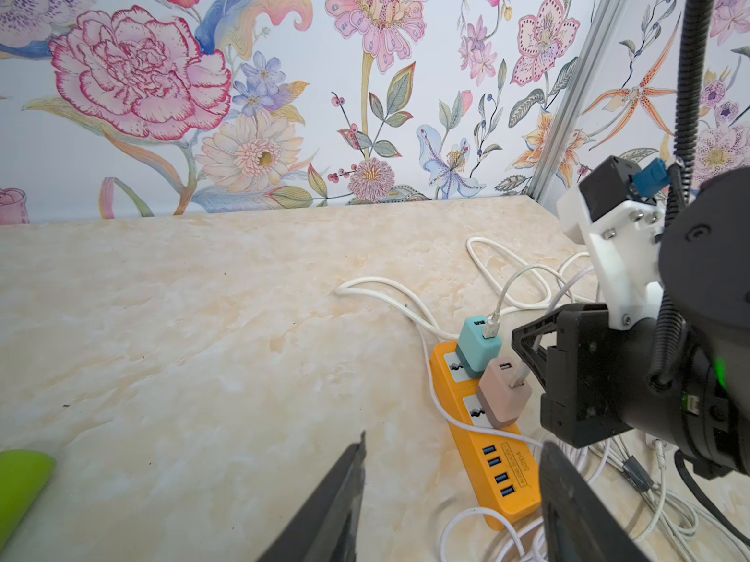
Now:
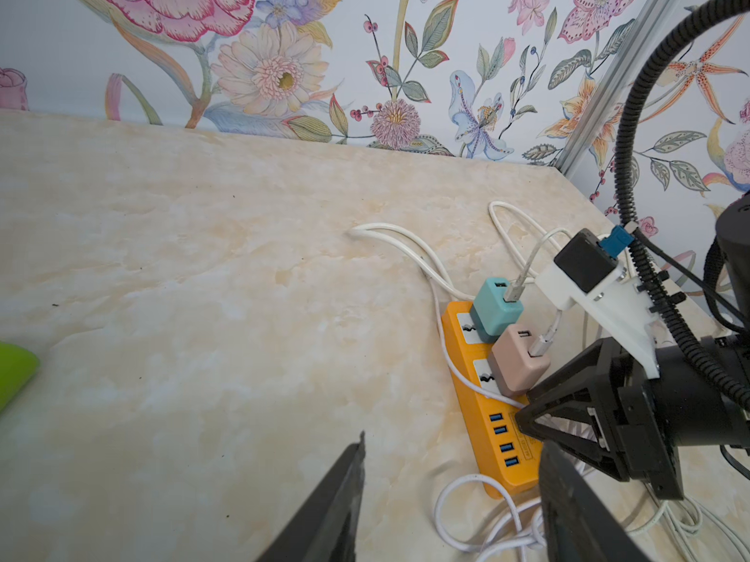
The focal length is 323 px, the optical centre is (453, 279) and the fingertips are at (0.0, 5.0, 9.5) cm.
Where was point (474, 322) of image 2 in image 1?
[460, 360]
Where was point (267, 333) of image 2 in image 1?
[265, 401]
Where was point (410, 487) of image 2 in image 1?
[413, 531]
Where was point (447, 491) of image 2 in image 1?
[450, 526]
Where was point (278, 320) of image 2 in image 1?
[275, 387]
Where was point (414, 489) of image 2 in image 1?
[417, 532]
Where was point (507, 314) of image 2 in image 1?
[488, 350]
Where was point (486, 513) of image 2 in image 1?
[489, 545]
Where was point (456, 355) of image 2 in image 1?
[446, 396]
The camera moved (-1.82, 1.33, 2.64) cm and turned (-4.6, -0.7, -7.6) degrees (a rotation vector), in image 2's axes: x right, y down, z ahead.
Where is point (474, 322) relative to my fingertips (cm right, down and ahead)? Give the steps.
Same point in image 1: (460, 360)
Lens distortion: small
With the camera's turn undone = (460, 360) rotated by (4.6, 0.7, 7.6) degrees = (455, 333)
Parallax in x = 455 - 474 = -19 px
Pixels from centre = 455 - 453 = 2 px
Depth = (focal length · move right - pixels from centre · move ahead) / parallax = (323 · (-1.82) - 2 · 2.64) / (-19) = (-587.86 - 5.28) / (-19) = -593.14 / (-19) = 31.2 cm
Right of the camera ≈ 2.0 cm
Down from the camera ≈ 3.9 cm
Offset = (right, down, depth) - fingertips = (2.0, 3.9, 31.2) - (0.0, 5.0, 9.5) = (2.0, -1.1, 21.7) cm
If I closed now, would that point be between the fingertips? no
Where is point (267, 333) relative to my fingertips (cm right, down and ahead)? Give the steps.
Same point in image 1: (265, 401)
Lens distortion: small, but non-square pixels can throw off triangulation
Estimated depth ≈ 27.0 cm
Right of the camera ≈ -15.6 cm
Down from the camera ≈ 4.3 cm
Offset = (right, down, depth) - fingertips = (-15.6, 4.3, 27.0) - (0.0, 5.0, 9.5) = (-15.6, -0.7, 17.5) cm
If I closed now, would that point be between the fingertips? no
